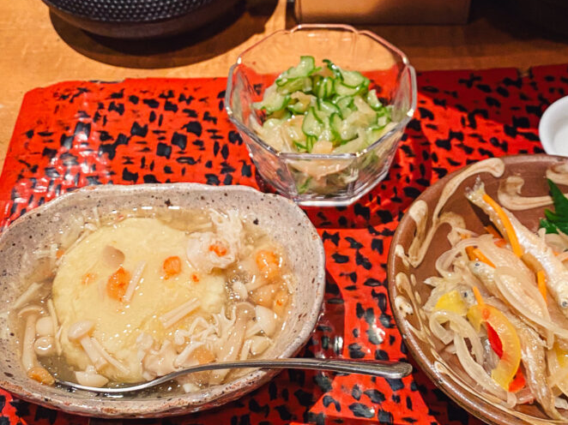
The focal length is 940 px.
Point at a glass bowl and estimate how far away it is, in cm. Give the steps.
Location: (323, 167)
Edges: (320, 25), (324, 206)
Span in the image = sqrt((324 - 320)^2 + (206 - 25)^2) = 181 px
Actual span: about 10.3 cm
Distance = focal length * actual span / span in the image = 940 * 10.3 / 181 = 53.5 cm
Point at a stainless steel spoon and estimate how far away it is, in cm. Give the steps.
Location: (231, 366)
Edges: (61, 385), (407, 363)
Span in the image = sqrt((407 - 61)^2 + (385 - 363)^2) = 347 px
Actual span: about 15.8 cm
Distance = focal length * actual span / span in the image = 940 * 15.8 / 347 = 42.8 cm
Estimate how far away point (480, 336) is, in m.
0.443
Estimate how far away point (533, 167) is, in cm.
49.1
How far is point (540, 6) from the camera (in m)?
0.622
